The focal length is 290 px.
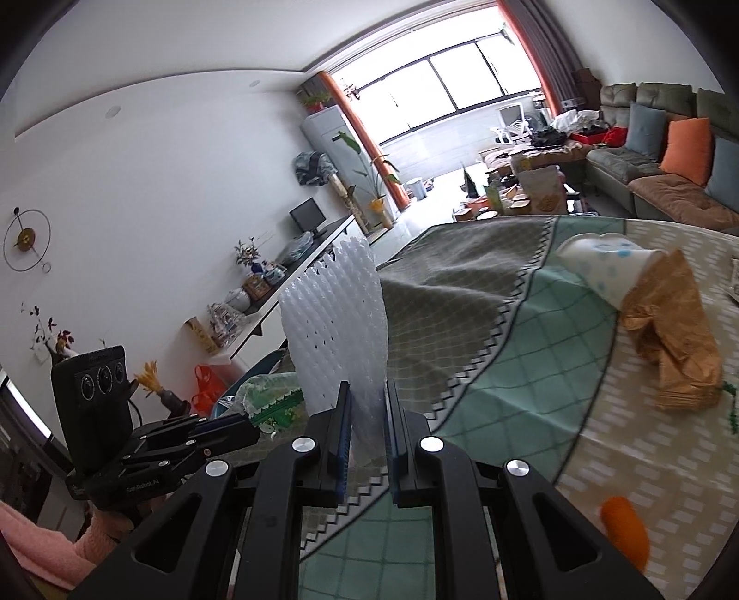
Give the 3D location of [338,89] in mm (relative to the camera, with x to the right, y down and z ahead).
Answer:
(-346, -2985, 2798)

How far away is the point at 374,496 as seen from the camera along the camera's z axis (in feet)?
0.494

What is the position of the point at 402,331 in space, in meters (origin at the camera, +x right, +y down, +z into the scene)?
(0.035, 0.012, 0.265)

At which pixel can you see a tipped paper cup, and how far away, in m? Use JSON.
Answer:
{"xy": [605, 270], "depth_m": 0.136}

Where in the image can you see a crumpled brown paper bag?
[675,333]

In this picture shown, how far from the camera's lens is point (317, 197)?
2.998 meters

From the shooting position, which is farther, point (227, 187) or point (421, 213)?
point (421, 213)

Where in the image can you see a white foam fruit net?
(335, 323)

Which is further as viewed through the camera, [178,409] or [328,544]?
[178,409]

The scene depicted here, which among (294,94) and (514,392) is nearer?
(514,392)

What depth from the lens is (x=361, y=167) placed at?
9.918 ft

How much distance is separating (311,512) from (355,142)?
347.3cm

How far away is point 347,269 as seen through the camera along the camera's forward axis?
0.483 feet

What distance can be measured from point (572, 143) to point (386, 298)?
248.8cm

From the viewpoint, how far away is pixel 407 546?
0.376 ft

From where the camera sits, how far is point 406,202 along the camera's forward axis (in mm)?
3586

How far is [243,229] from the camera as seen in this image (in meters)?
2.153

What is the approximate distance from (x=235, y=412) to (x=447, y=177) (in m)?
4.734

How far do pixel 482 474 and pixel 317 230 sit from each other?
310.0 centimetres

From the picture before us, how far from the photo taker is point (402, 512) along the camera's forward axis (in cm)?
13.4
